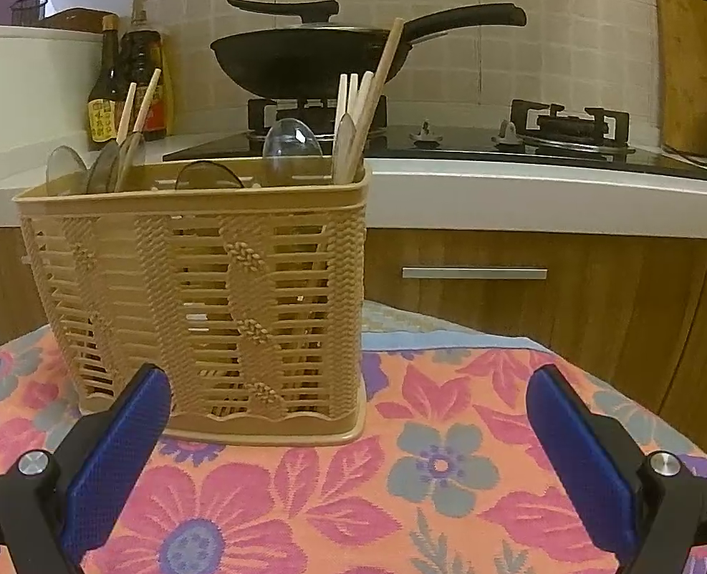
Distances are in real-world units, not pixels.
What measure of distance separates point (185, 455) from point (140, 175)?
167 millimetres

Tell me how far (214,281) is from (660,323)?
19.51 inches

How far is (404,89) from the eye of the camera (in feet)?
2.915

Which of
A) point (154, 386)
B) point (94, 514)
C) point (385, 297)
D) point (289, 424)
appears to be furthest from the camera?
point (385, 297)

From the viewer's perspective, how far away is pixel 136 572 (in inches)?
6.00

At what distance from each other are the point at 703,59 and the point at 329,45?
956mm

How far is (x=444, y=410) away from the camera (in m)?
0.262

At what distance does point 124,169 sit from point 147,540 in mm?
200

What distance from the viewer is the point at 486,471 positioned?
0.709 ft

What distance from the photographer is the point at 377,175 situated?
376 millimetres

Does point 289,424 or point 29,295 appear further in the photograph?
point 29,295

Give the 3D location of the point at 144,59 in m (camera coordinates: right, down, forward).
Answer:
(-0.448, -0.475, 0.768)

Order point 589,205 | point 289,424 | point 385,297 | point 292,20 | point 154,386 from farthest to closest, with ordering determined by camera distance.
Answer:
point 292,20
point 385,297
point 589,205
point 289,424
point 154,386

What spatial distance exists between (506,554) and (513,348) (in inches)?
6.90

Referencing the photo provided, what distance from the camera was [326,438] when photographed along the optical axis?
0.239 m

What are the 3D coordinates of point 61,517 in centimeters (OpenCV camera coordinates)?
(-5.1, 4.2, 5.8)

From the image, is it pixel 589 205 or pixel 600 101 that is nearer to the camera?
pixel 589 205

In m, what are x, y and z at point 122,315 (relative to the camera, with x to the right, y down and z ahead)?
(-0.118, 0.016, 0.203)

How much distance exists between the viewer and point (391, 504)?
0.657 feet

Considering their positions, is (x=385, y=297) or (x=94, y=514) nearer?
(x=94, y=514)

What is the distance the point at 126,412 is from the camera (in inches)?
3.42

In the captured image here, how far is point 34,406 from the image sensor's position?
24.1 centimetres

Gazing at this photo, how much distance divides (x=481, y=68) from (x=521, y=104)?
0.287 metres
